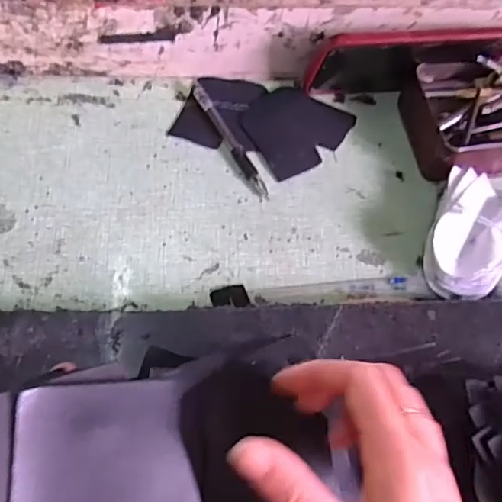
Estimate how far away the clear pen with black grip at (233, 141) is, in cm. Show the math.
Opposite edges: (192, 81), (267, 199)
True span ≈ 12.0 cm
Span in pixels = √((267 − 192)² + (199 − 81)²) = 140 px
Focal length ≈ 530 px
Depth = focal length × true span / span in pixels = 530 × 12.0 / 140 = 45.4 cm
